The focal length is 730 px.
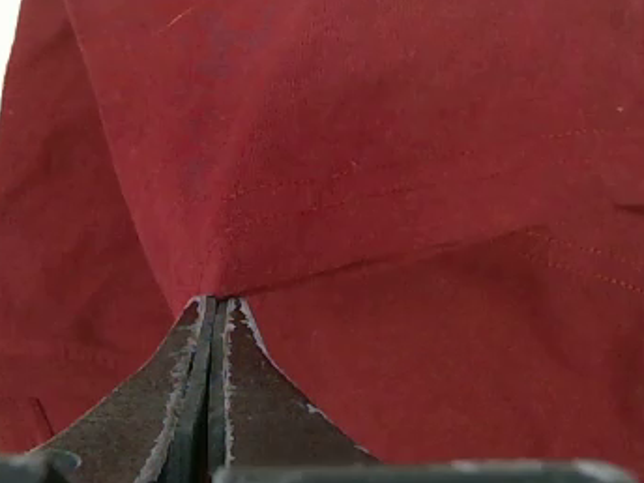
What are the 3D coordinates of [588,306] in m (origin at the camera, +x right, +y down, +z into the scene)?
(0.081, 0.019, 0.232)

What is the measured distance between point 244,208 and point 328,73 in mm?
44

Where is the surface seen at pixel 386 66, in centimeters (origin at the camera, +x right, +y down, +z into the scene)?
(1.7, -4.7, 19.5)

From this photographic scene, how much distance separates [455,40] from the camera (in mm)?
196

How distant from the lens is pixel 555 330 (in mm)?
235

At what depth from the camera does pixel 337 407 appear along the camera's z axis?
0.24 metres

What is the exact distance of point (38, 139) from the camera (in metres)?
0.24

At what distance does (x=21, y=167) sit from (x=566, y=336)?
187 mm

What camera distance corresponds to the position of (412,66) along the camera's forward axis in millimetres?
196

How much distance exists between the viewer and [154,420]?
0.09m

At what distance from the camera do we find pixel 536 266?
0.23 m

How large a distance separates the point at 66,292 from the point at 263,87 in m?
0.10

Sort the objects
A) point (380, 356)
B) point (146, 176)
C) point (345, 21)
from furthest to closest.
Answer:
point (380, 356)
point (146, 176)
point (345, 21)

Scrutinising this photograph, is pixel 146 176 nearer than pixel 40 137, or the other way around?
pixel 146 176

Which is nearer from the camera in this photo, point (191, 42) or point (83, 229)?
point (191, 42)

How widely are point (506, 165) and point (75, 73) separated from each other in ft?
0.46

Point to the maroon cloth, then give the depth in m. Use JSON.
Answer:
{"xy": [399, 88], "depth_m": 0.198}

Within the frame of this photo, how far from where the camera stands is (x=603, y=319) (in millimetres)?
232
